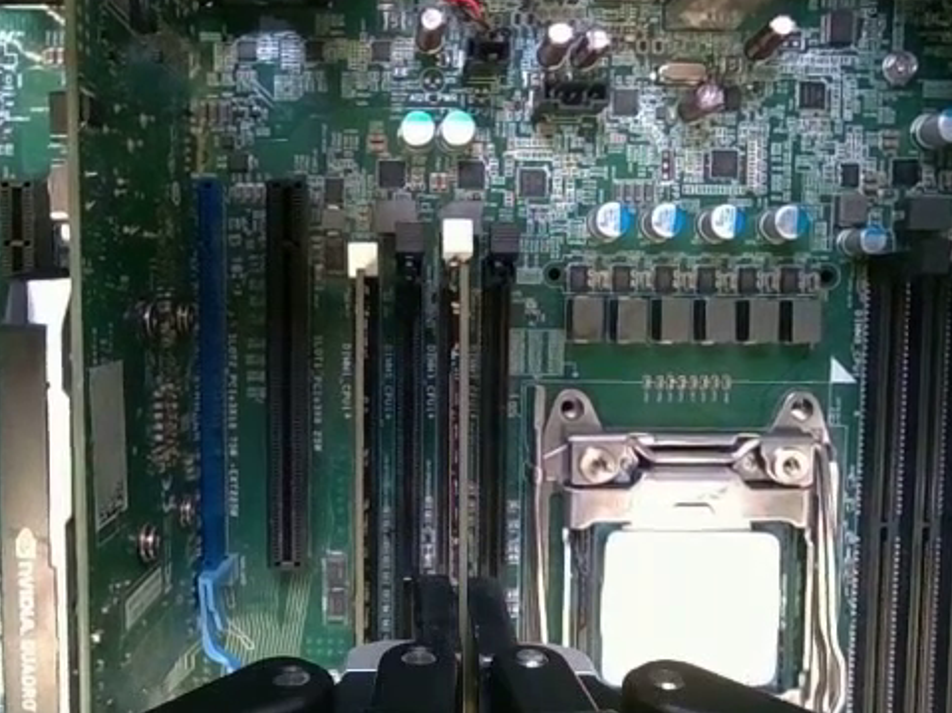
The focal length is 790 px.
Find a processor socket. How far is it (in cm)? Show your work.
Location: (692, 551)
Opposite edges: (565, 553), (837, 553)
Size in pixels = 837 - 565 = 272 px
Real size ≈ 6.7 cm
Depth = focal length · real size / size in pixels = 790 · 6.7 / 272 = 19.5 cm
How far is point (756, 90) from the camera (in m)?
0.18
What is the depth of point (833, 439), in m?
0.19
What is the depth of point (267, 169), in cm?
18.6
